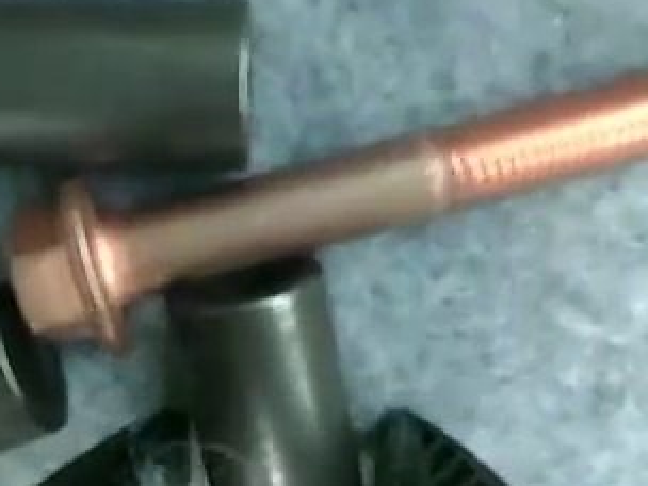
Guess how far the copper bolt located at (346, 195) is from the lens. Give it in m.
Around 0.102 metres
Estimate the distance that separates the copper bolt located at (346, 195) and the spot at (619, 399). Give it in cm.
Around 4.5 centimetres
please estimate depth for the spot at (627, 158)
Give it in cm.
Around 10.8 centimetres
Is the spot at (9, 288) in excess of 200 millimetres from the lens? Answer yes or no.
No
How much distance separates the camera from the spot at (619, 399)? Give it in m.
Around 0.120 metres
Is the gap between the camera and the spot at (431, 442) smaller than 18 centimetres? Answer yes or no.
Yes
